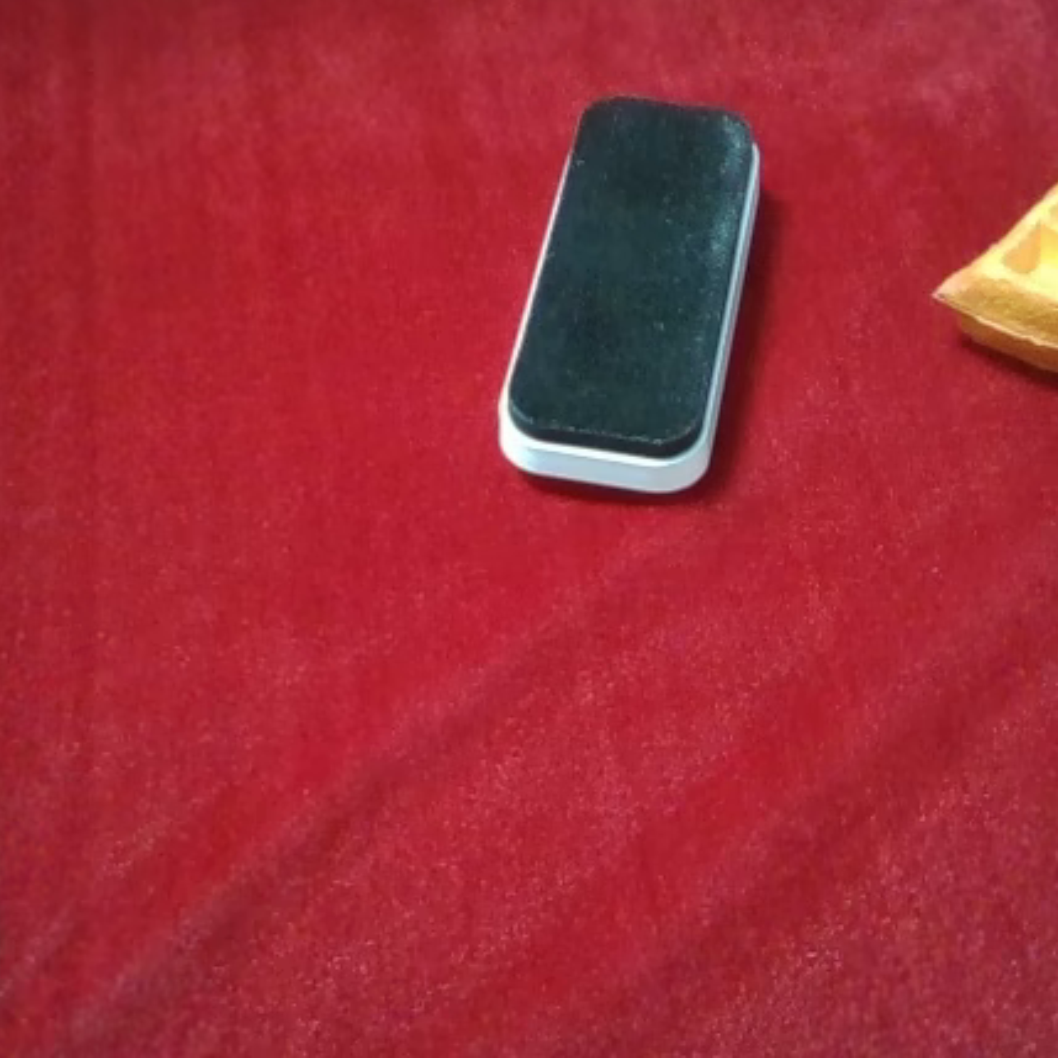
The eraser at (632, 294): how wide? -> Around 5.8 cm
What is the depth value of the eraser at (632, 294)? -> Around 42.2 cm
